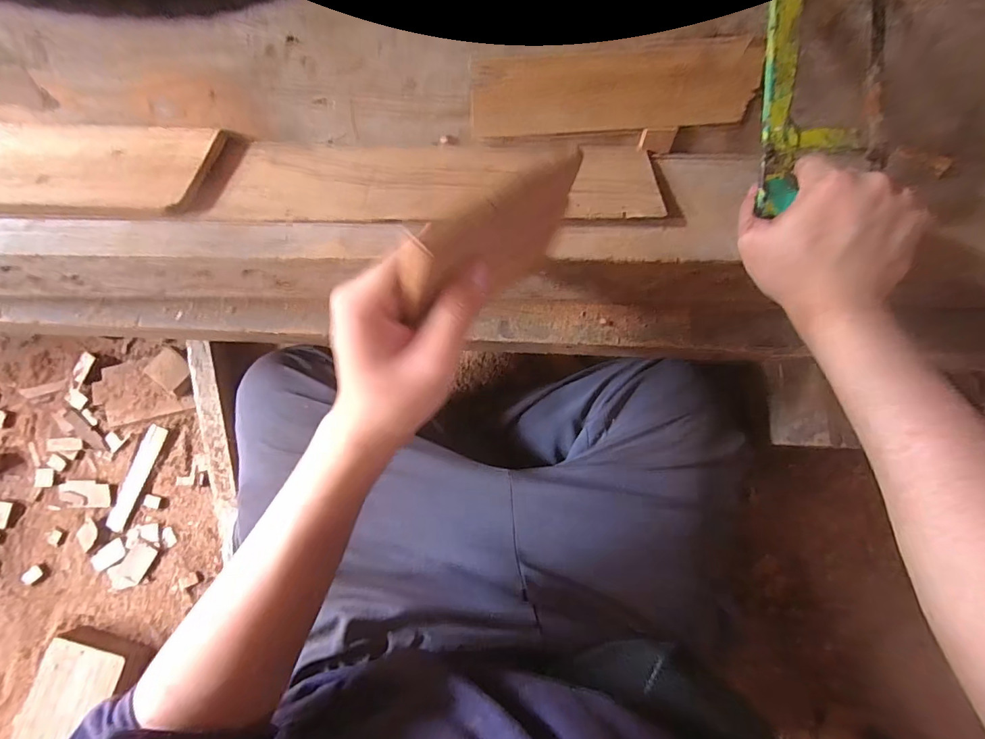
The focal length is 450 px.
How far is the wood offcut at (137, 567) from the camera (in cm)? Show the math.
Edge pixels: (154, 547), (130, 584)
Actual size ≈ 6.6 cm
Size in the image = sqrt((154 - 130)^2 + (584 - 547)^2) = 44 px
Depth = focal length * actual size / size in the image = 450 * 6.6 / 44 = 67.5 cm
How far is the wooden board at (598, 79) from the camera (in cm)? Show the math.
Edge pixels: (470, 103), (761, 76)
Actual size ≈ 26.2 cm
Size in the image = sqrt((761 - 470)^2 + (103 - 76)^2) = 292 px
Depth = focal length * actual size / size in the image = 450 * 26.2 / 292 = 40.4 cm
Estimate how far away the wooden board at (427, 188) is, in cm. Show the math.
Edge pixels: (207, 182), (659, 188)
Actual size ≈ 40.2 cm
Size in the image = sqrt((659 - 207)^2 + (188 - 182)^2) = 452 px
Depth = focal length * actual size / size in the image = 450 * 40.2 / 452 = 40.0 cm
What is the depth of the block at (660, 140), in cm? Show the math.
Edge pixels: (638, 140), (674, 140)
Actual size ≈ 3.4 cm
Size in the image = 674 - 638 = 36 px
Depth = focal length * actual size / size in the image = 450 * 3.4 / 36 = 42.5 cm
